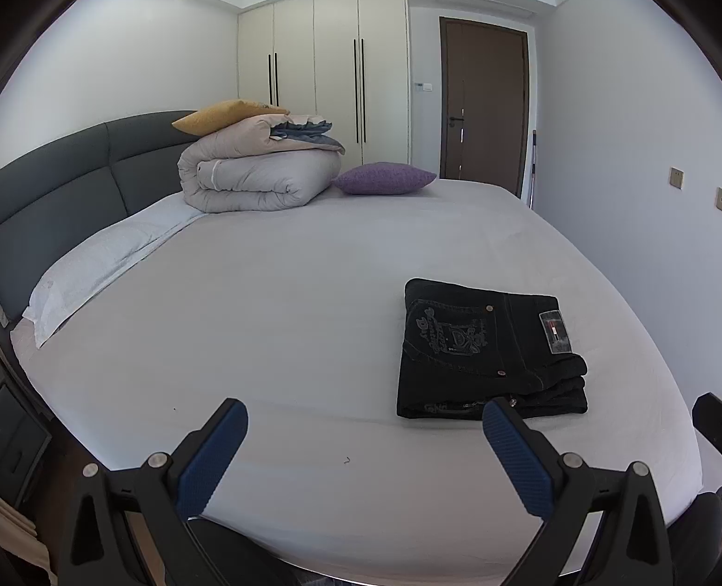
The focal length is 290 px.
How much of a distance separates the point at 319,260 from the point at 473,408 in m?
0.46

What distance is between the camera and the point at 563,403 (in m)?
0.23

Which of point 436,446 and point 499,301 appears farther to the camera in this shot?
point 499,301

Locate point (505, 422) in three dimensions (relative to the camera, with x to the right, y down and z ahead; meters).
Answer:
(0.051, 0.045, 0.085)

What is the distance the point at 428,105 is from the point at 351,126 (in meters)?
0.91

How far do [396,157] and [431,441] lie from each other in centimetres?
250.2

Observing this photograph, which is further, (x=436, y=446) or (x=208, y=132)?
(x=208, y=132)

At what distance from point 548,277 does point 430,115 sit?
8.890 feet

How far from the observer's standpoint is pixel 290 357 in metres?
0.36

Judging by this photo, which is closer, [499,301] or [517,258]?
[499,301]

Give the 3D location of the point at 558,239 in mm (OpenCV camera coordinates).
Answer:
(582, -172, 691)

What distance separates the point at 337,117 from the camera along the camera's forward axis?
2.22 m

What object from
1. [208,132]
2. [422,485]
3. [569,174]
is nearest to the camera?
[422,485]

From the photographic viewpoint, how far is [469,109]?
7.792ft

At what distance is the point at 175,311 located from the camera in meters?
0.49

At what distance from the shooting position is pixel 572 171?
1.72 m

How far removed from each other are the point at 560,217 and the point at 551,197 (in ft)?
0.95

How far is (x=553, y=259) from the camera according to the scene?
57.6 cm

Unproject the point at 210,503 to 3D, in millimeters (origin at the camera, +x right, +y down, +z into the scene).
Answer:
(-141, 191, 184)

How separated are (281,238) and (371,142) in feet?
6.45

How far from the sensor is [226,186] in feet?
3.44

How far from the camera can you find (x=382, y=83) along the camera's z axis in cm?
197.5

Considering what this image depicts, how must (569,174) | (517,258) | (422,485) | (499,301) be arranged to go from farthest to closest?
(569,174) > (517,258) > (499,301) > (422,485)
